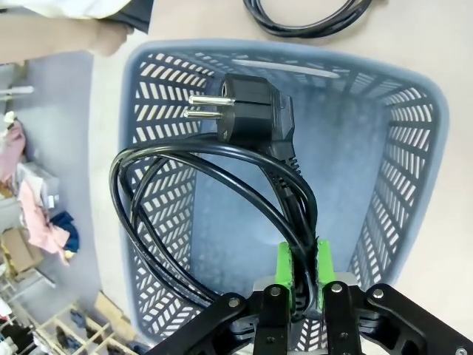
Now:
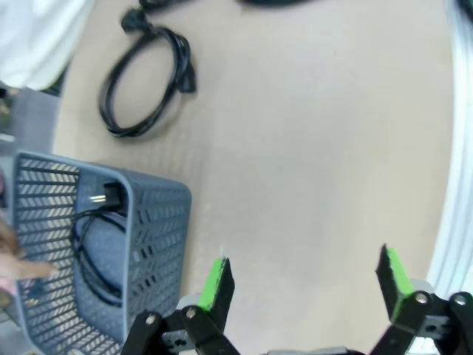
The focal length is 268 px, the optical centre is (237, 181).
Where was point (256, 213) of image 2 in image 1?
[454, 139]
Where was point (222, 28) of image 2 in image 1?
out of view
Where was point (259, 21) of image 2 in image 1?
out of view
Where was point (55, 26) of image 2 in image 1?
out of view
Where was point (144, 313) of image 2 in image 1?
on the gripper
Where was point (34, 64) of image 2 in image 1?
out of view
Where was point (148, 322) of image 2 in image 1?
on the gripper
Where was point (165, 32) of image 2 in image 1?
out of view
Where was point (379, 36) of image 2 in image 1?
out of view
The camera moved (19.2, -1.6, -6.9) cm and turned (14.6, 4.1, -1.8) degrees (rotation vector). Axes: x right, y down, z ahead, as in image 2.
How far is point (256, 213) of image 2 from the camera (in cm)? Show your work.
In image 1: (454, 139)
Lens distortion: too large to triangulate
Depth ~ 30.2 cm
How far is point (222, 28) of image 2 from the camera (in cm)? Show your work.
In image 1: out of view, so can't triangulate
Depth ~ 31.3 cm
